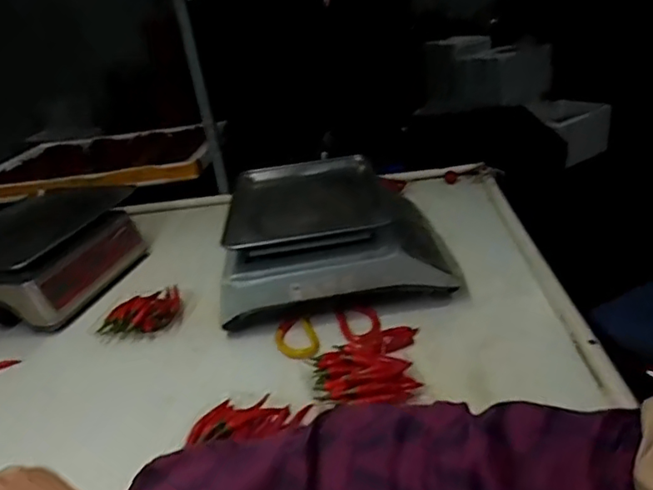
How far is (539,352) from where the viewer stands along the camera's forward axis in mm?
735

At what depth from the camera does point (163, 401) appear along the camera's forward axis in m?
0.775

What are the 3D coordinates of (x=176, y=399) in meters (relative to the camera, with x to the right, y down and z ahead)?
(-0.195, 0.200, 0.768)

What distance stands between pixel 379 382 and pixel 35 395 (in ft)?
1.611

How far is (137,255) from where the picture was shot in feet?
3.900

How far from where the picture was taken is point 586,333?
710 millimetres

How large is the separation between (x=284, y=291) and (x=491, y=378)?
0.967ft

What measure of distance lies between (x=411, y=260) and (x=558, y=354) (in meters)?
0.222

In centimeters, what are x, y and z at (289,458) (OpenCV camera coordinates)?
(-1.7, 10.0, 27.8)

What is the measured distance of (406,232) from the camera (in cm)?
88.9

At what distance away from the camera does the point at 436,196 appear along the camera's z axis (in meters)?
1.321

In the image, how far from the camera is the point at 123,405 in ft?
2.617

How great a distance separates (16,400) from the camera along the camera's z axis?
819mm

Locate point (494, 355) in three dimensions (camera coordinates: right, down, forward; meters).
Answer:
(0.214, 0.140, 0.754)

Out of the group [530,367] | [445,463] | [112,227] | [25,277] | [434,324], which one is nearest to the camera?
[445,463]

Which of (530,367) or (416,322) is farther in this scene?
(416,322)

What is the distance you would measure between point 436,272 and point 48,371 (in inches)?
22.32

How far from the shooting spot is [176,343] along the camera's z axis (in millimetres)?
845

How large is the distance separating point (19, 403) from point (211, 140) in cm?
77.6

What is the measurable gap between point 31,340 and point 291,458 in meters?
0.765

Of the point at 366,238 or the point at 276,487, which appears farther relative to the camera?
the point at 366,238

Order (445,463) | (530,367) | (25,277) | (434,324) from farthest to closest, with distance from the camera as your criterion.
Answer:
(25,277)
(434,324)
(530,367)
(445,463)
